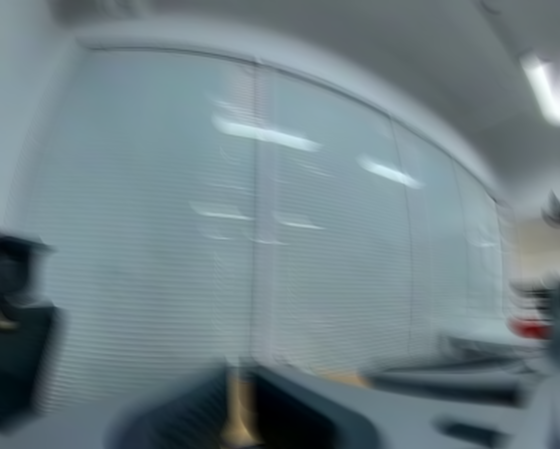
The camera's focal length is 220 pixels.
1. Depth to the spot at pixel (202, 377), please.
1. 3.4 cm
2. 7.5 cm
2
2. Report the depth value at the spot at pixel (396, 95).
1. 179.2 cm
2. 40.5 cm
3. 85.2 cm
1
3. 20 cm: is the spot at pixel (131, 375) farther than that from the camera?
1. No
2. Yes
2
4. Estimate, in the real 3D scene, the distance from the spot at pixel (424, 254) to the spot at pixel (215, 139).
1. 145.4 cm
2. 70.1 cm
1
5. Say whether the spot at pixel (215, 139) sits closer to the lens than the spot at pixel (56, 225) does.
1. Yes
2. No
2
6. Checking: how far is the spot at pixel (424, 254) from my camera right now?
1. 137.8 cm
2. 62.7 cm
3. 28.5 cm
1
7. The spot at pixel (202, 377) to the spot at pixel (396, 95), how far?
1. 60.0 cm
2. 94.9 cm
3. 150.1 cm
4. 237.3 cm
4
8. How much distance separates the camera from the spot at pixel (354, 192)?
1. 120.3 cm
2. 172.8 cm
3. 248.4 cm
1
